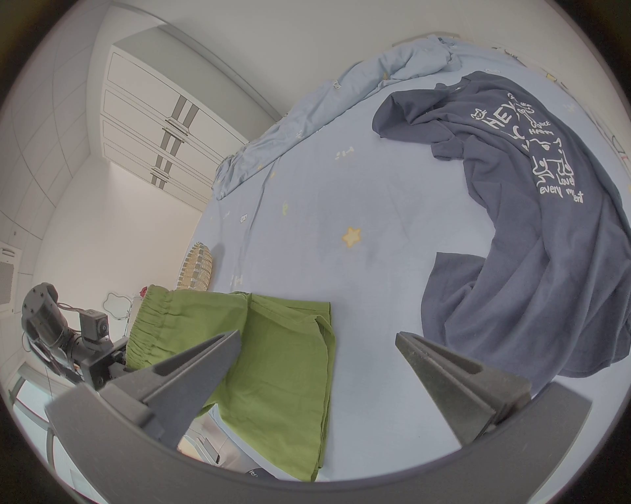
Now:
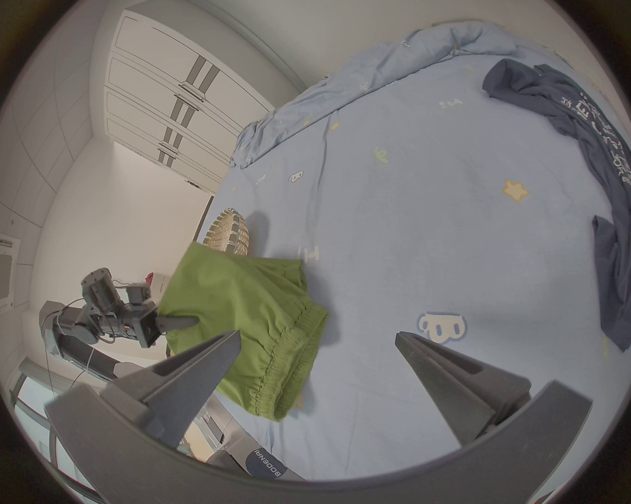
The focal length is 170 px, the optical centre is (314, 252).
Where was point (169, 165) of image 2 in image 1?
[161, 187]
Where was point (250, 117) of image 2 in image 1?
[229, 149]
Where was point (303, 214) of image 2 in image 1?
[240, 251]
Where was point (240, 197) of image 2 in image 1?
[213, 228]
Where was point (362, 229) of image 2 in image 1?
[261, 265]
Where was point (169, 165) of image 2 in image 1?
[161, 188]
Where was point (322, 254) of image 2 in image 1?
[242, 280]
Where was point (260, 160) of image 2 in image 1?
[230, 195]
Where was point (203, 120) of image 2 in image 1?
[189, 150]
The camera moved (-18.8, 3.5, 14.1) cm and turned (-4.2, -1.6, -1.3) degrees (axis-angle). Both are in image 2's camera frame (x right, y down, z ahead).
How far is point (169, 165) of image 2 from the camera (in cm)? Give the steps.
Match in image 1: (161, 188)
Lens distortion: too large to triangulate
Depth by eye: about 150.4 cm
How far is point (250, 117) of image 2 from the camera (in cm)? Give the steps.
Match in image 1: (229, 149)
Lens distortion: too large to triangulate
Depth by eye: about 100.4 cm
